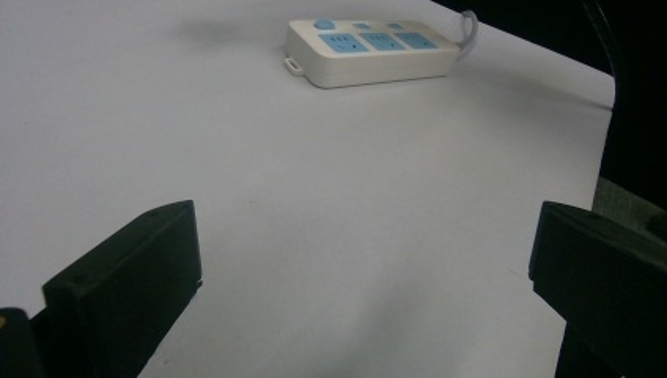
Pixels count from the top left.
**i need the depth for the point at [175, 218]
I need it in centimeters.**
7.6

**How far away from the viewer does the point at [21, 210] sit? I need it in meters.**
0.155

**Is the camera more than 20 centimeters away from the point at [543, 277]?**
No.

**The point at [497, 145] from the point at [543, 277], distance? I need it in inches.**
8.8

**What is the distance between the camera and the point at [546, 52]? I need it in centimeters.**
48.9

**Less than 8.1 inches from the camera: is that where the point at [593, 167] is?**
No.

